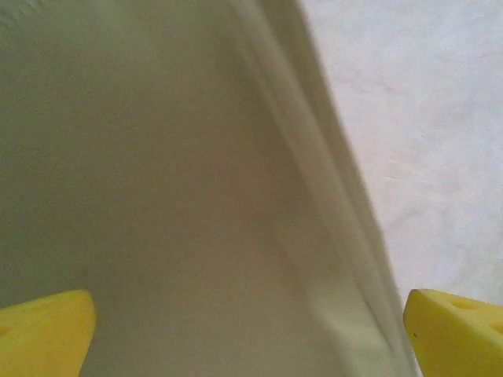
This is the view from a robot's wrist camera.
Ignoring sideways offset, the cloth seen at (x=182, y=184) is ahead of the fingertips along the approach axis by 49 mm.
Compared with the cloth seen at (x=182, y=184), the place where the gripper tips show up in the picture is lower.
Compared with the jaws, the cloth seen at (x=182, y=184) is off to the left.
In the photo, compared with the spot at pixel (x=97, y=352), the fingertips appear higher.
